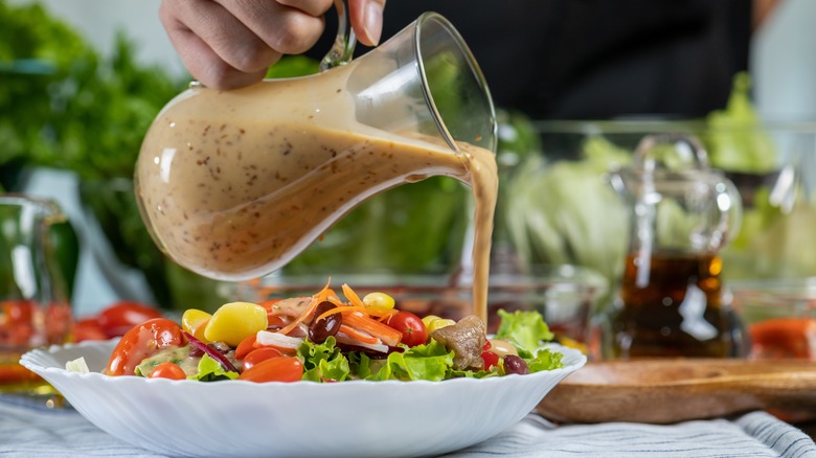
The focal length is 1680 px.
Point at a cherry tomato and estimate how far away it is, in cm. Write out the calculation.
Position in the image: (143, 344)
Edge pixels: (105, 370), (177, 324)
Span in the image = √((177 - 105)² + (370 - 324)²) = 85 px
Real span ≈ 3.3 cm
Distance from the camera = focal length × real span / span in the image = 1680 × 3.3 / 85 = 65.2 cm
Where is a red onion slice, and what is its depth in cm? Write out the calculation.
Position in the image: (210, 352)
Edge pixels: (181, 331), (239, 371)
Span in the image = √((239 - 181)² + (371 - 331)²) = 70 px
Real span ≈ 2.6 cm
Distance from the camera = focal length × real span / span in the image = 1680 × 2.6 / 70 = 62.4 cm
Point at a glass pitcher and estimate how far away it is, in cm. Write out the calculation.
Position in the image: (311, 147)
Edge pixels: (144, 220), (480, 75)
Span in the image = √((480 - 144)² + (220 - 75)²) = 366 px
Real span ≈ 14.9 cm
Distance from the camera = focal length × real span / span in the image = 1680 × 14.9 / 366 = 68.4 cm
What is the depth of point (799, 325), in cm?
85.6
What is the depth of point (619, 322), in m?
0.85
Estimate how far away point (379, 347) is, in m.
0.62
